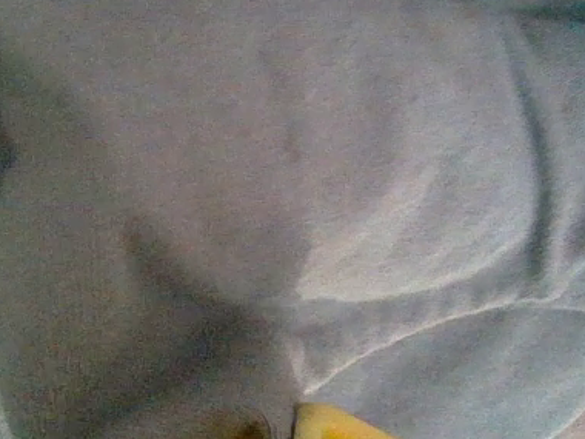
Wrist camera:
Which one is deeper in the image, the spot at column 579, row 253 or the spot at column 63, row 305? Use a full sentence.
Seen from the camera, of the spot at column 63, row 305 and the spot at column 579, row 253 the further one is the spot at column 579, row 253.

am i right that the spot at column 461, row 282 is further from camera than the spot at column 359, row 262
yes

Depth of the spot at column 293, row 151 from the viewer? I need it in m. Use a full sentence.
The spot at column 293, row 151 has a depth from the camera of 0.097 metres.

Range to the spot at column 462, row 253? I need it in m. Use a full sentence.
From where the picture was taken, the spot at column 462, row 253 is about 0.130 metres away.

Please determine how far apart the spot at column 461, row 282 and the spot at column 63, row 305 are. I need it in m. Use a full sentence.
In the real scene, the spot at column 461, row 282 and the spot at column 63, row 305 are separated by 0.092 metres, point to point.

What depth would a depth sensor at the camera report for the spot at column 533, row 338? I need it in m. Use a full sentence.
The distance from the camera to the spot at column 533, row 338 comes out to 0.178 metres.

